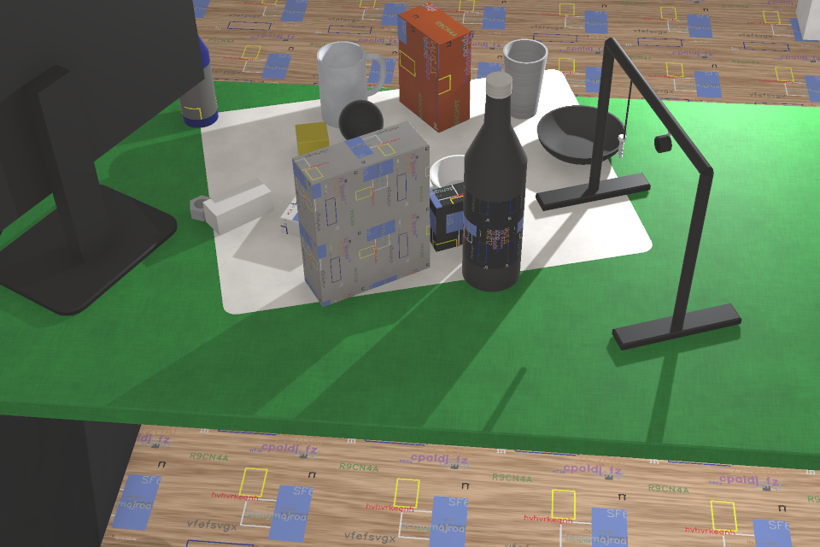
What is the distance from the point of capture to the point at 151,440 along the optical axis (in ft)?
7.680

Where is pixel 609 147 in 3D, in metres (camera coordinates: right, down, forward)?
(0.291, -0.184, 1.747)

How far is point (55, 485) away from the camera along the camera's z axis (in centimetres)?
193.0

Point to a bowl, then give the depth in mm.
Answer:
(576, 133), 1779 mm

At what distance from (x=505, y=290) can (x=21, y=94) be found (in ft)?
2.097

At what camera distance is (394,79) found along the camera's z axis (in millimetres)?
3233

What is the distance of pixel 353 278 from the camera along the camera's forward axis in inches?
59.79

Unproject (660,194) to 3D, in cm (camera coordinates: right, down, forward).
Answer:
(35.2, -11.1, 168.0)

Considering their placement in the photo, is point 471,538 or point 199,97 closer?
point 199,97

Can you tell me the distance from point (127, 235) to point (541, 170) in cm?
58.9

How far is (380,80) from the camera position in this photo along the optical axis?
5.968 feet

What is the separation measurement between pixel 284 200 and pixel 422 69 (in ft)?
0.932

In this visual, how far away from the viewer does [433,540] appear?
216.3cm

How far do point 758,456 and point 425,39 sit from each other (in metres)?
0.746

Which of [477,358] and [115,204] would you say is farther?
[115,204]

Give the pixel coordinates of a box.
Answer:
(434, 67)

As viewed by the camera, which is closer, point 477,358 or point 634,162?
point 477,358

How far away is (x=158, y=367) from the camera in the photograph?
1.456m

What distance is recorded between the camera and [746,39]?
10.993ft
